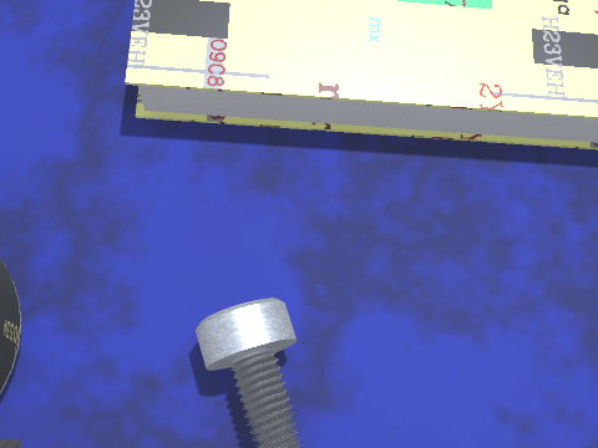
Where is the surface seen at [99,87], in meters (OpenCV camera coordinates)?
(-0.047, -0.032, 0.180)

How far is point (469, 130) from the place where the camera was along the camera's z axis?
181 millimetres

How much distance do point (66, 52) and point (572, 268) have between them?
0.130m

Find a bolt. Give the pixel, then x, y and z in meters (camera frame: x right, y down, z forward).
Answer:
(254,364), at (-0.009, 0.027, 0.148)

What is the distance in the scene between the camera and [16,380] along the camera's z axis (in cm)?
15.8

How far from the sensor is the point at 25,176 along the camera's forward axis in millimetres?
172

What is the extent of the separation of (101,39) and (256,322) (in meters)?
0.084

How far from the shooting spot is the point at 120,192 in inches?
6.79

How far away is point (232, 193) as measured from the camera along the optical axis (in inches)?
6.86

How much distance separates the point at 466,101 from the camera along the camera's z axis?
16.7cm

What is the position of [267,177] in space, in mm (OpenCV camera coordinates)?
(-7, -11, 176)

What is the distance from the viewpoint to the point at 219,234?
0.171 meters

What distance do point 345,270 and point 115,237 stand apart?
52mm

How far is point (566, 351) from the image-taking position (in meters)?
0.168

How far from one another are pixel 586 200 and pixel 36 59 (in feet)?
0.445
